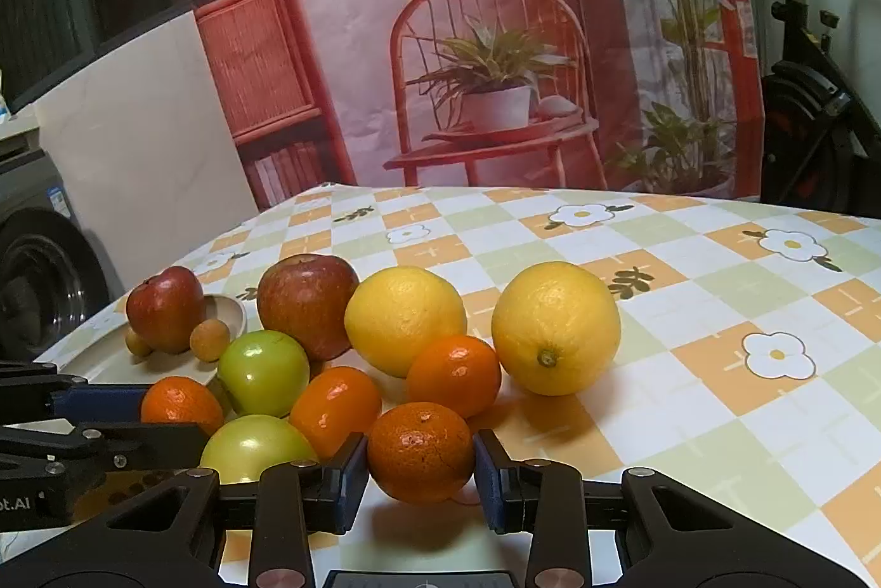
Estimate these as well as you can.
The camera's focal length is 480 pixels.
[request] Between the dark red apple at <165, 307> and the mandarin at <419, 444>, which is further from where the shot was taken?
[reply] the dark red apple
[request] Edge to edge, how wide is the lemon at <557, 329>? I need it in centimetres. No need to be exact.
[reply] about 5 centimetres
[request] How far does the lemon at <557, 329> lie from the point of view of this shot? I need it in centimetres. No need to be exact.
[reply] about 17 centimetres
